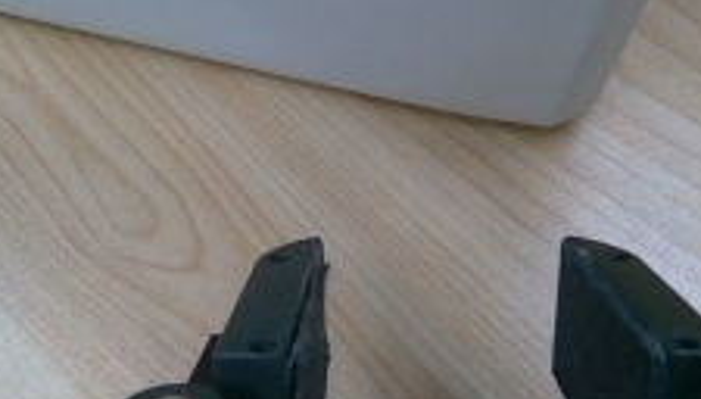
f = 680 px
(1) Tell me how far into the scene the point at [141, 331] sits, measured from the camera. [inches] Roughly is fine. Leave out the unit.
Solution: 6
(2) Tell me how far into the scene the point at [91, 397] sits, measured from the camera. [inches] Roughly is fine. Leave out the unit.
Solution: 5
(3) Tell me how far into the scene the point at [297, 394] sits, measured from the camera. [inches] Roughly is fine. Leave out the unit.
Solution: 3
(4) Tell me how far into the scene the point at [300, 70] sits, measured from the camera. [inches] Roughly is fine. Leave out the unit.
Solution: 6
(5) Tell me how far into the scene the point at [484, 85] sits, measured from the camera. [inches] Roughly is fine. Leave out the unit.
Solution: 5
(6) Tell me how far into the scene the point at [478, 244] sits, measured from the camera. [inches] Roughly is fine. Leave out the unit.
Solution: 6
